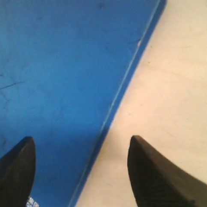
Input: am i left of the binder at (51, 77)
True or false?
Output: false
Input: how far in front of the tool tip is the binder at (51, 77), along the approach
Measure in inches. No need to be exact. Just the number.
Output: 2
